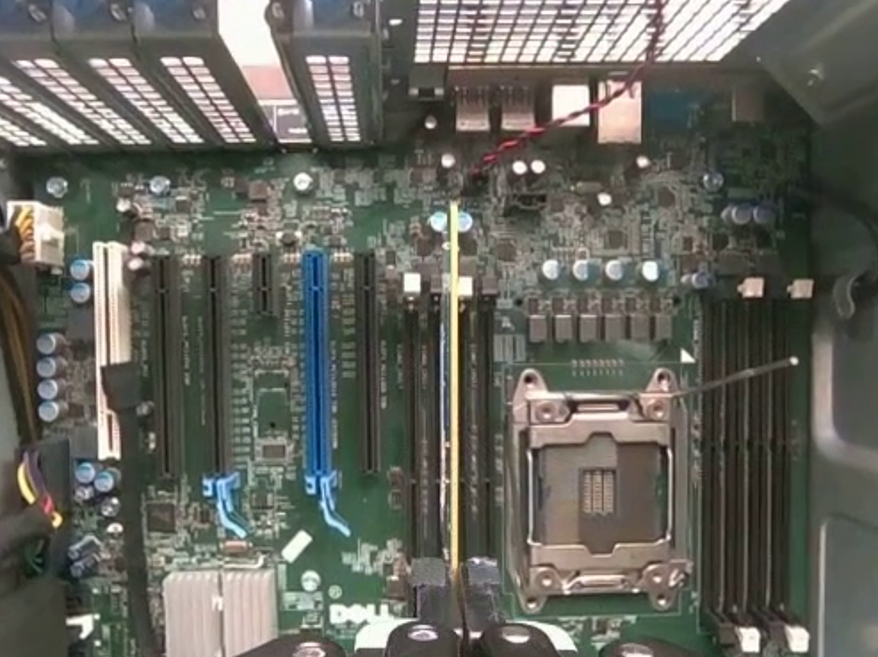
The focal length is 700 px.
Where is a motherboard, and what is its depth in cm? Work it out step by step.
Position in the image: (403, 353)
Edges: (42, 420), (808, 388)
Size in the image = √((808 − 42)² + (420 − 388)²) = 767 px
Real size ≈ 31.8 cm
Distance = focal length × real size ÷ size in the image = 700 × 31.8 ÷ 767 = 29.0 cm
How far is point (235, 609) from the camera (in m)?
0.285
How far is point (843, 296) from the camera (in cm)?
27.4
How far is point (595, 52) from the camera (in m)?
0.243
